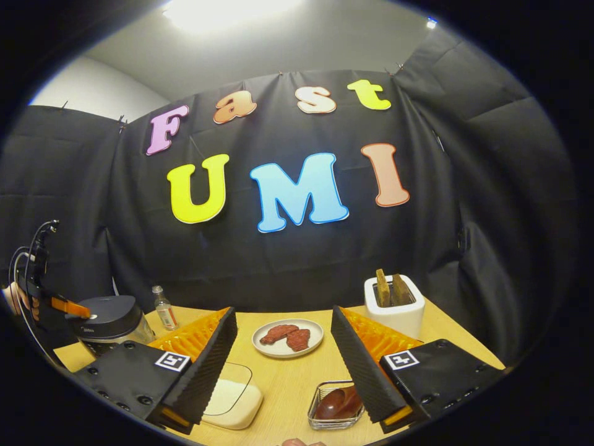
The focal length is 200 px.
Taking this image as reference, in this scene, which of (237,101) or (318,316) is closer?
(318,316)

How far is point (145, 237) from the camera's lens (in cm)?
77.5

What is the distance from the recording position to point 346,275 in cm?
73.9

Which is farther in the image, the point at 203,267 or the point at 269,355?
the point at 203,267

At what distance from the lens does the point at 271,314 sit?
0.669m

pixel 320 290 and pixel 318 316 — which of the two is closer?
pixel 318 316

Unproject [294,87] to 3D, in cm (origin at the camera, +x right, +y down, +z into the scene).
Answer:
(0.3, -82.4, 82.6)

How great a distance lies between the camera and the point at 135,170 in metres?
0.797

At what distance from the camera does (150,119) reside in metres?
0.821

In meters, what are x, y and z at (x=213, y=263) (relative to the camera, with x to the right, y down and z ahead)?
(-0.351, 0.193, 0.764)

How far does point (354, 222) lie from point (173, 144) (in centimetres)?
97.7

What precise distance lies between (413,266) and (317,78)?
1193 millimetres

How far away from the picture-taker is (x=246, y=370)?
0.339 meters

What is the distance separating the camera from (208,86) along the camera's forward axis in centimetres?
148.9

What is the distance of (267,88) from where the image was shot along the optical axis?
2.729 ft

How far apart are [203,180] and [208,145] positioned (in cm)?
20.4

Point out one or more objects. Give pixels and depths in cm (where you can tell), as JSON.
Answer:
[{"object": "white toaster", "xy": [395, 303]}, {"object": "rice box", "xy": [233, 393]}, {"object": "small bottle", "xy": [166, 308], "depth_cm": 52.6}, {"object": "cooker", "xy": [112, 322]}, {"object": "holder", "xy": [319, 412]}]

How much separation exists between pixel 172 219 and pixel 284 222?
51.5 centimetres
